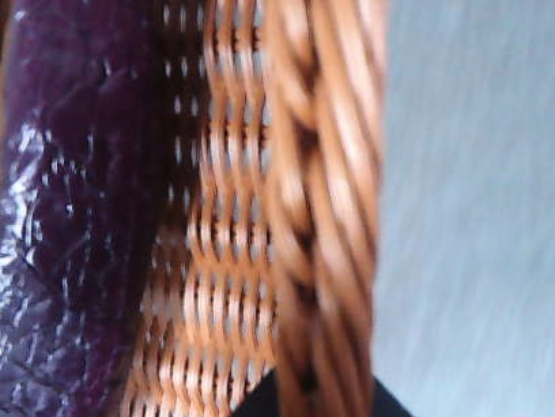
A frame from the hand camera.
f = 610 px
The camera sees the dark purple eggplant seen at (57,224) at a depth of 6 in.
When point (293,38) and point (256,55) are compared by distance to the camera, the closer is point (293,38).
As far as I can tell, point (3,402) is 6 in from the camera.
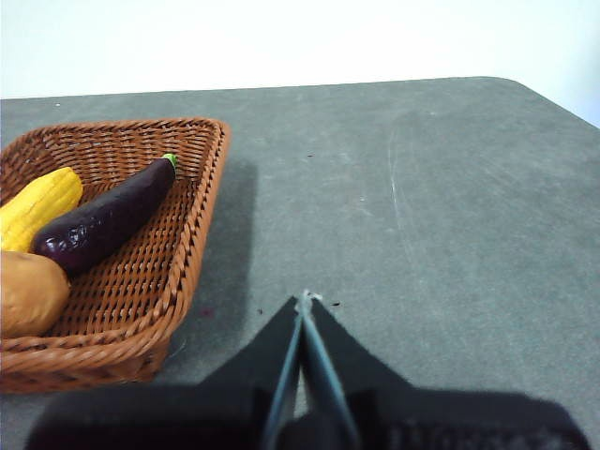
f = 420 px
The camera sees point (108,39) at a depth of 25 in.
When point (97,412) and the basket seen at (202,201) are compared by distance to the camera, the closer is point (97,412).
As far as I can tell, point (524,23) is 27 in from the camera.
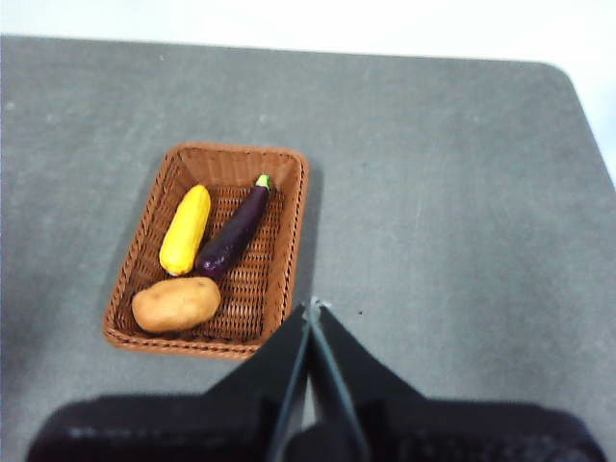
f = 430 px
The camera sees the wicker basket seen at (252,287) at a depth of 21 in.
When point (281,377) and the round brown potato seen at (176,303) are compared by distance to the camera, the closer is point (281,377).
As far as I can tell, the dark grey table seen at (443,192) is 25 in from the camera.
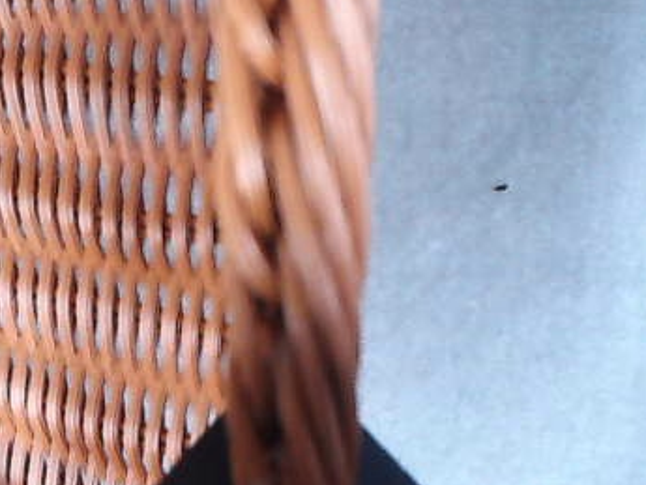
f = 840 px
The camera sees point (465,381) at a depth of 14 in.
When point (622,216) and point (244,130) are compared by distance to the camera, the closer is point (244,130).
As far as I can tell, point (394,103) is 13 in from the camera.
